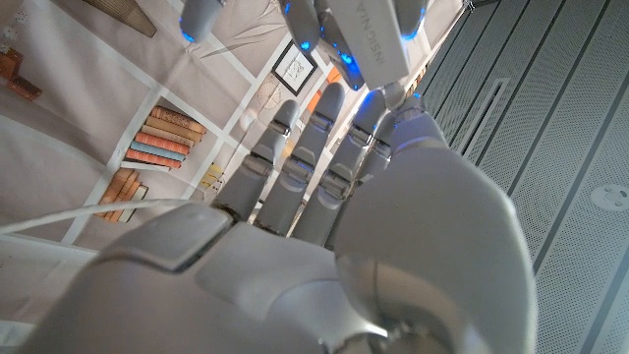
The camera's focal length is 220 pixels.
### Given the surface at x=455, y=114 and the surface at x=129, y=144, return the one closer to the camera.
The surface at x=129, y=144.

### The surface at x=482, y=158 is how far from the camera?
1296 millimetres.

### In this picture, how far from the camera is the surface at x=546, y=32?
1348 millimetres.

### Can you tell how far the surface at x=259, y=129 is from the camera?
603 millimetres.

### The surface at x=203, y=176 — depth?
563 millimetres.

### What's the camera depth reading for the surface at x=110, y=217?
488 millimetres.

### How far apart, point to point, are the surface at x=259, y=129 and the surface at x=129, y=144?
284 millimetres.

